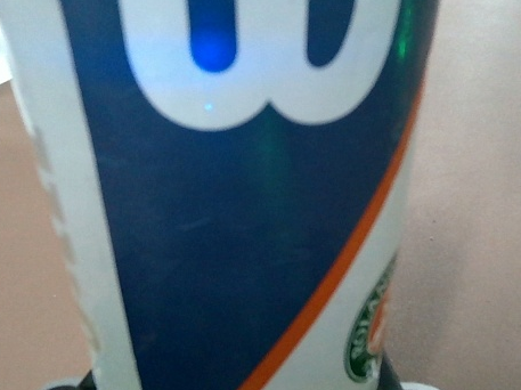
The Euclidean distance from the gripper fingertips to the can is 13 centimetres.
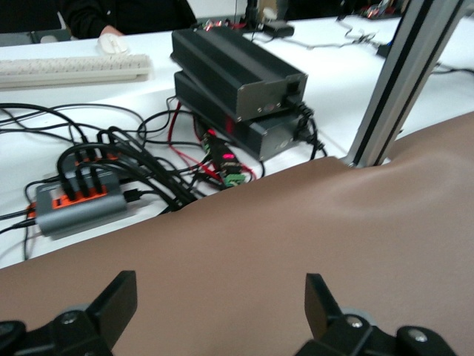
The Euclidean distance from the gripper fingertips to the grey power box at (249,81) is 30 centimetres.
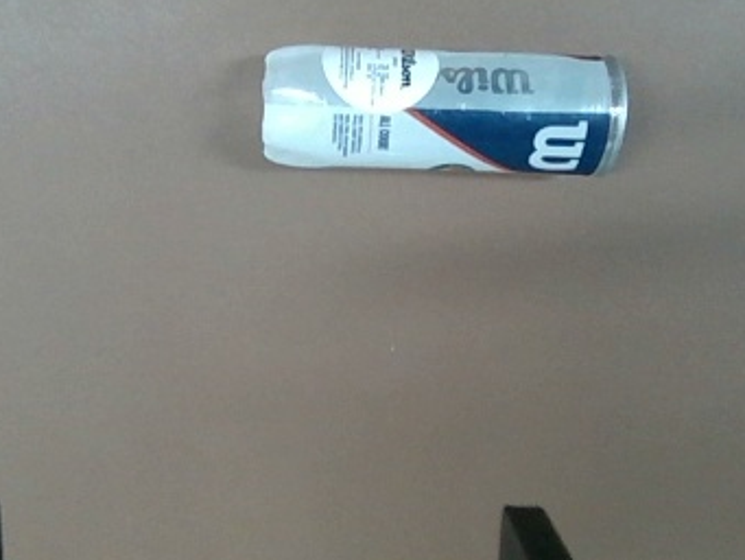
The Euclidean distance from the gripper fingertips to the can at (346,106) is 36 centimetres.
